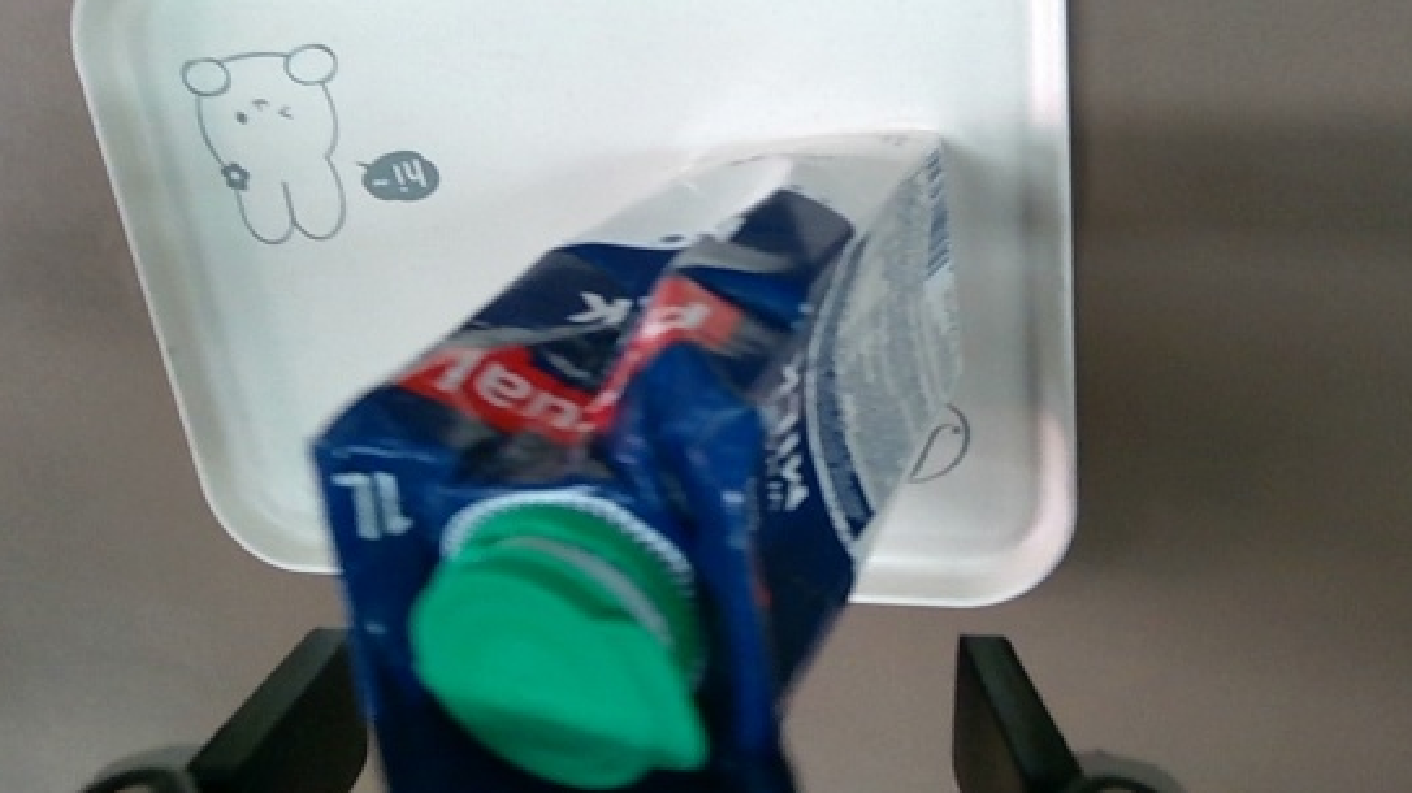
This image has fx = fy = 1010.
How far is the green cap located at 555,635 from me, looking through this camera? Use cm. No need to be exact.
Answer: About 11 cm.
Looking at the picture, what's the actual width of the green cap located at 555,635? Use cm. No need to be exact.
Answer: Just about 3 cm.
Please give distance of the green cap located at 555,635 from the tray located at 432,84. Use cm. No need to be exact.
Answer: It's about 24 cm.
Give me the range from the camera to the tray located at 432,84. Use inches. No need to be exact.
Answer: Roughly 12 in from the viewpoint.
